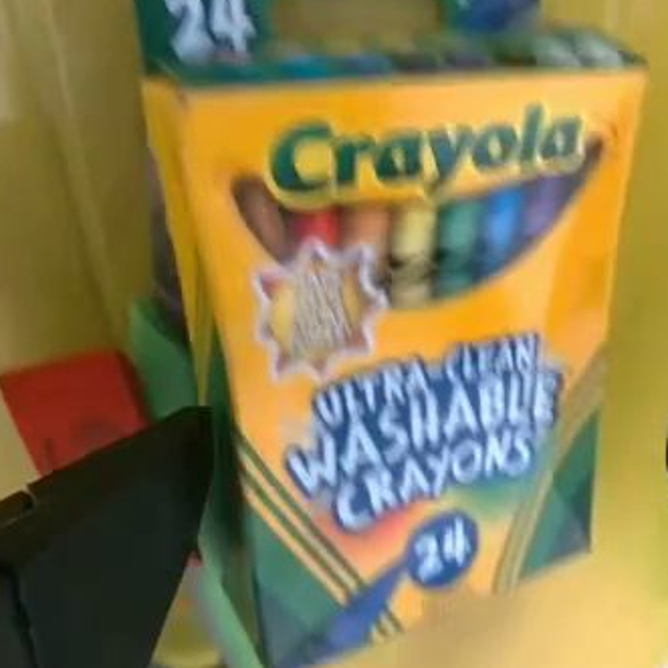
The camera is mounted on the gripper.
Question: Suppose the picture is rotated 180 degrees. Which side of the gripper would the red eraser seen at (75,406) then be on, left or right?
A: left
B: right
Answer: B

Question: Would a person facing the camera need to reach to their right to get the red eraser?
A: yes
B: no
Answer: A

